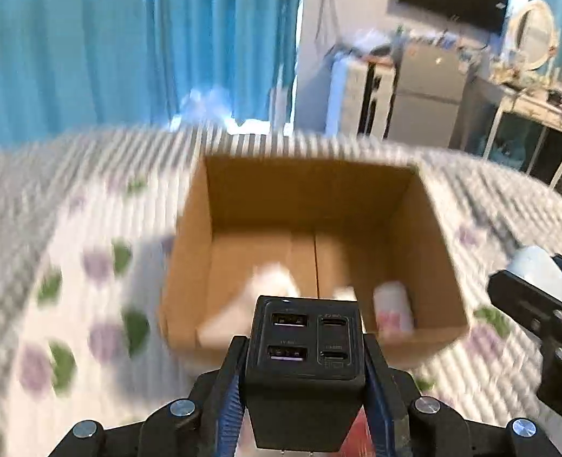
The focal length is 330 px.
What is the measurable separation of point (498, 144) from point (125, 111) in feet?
7.46

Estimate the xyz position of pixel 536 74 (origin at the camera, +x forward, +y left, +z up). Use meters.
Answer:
(1.520, -1.616, 1.057)

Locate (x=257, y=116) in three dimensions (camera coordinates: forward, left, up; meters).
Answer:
(2.171, 0.161, 0.762)

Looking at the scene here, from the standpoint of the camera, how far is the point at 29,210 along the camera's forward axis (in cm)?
36.3

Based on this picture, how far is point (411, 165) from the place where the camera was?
1.041 ft

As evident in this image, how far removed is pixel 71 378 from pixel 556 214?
68.0cm

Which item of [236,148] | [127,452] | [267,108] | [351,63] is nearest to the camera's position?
[127,452]

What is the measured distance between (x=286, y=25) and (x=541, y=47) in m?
1.70

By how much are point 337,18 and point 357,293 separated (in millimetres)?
1919

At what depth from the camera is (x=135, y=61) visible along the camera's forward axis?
1632mm

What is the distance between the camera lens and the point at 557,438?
0.568ft

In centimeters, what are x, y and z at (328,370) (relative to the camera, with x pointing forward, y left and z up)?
(9.1, -1.4, -4.1)

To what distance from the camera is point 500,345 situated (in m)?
0.27

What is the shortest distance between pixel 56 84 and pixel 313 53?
145.6 centimetres

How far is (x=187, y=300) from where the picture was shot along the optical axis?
0.25 meters

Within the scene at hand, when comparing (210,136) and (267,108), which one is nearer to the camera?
(210,136)

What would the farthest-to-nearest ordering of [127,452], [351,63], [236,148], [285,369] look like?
[351,63]
[236,148]
[285,369]
[127,452]

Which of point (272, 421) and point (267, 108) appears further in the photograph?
point (267, 108)

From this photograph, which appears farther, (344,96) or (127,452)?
(344,96)

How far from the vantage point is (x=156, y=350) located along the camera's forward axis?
27.5 cm

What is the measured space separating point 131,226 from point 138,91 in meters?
1.73

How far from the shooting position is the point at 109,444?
0.06 m

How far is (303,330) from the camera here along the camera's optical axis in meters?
0.10
